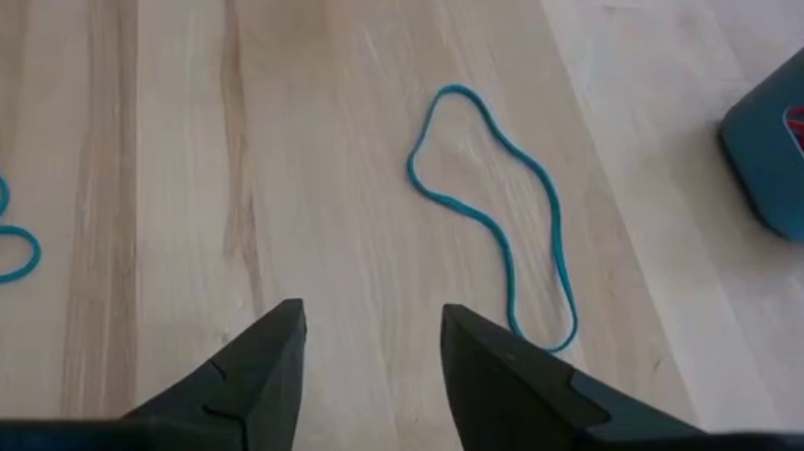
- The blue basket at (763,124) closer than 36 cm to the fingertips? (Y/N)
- Y
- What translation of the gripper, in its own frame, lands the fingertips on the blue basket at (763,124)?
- 22.0 cm right; 2.1 cm up; 16.9 cm forward
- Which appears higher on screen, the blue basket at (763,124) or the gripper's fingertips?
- the blue basket at (763,124)
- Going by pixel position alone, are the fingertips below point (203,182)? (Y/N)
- Y
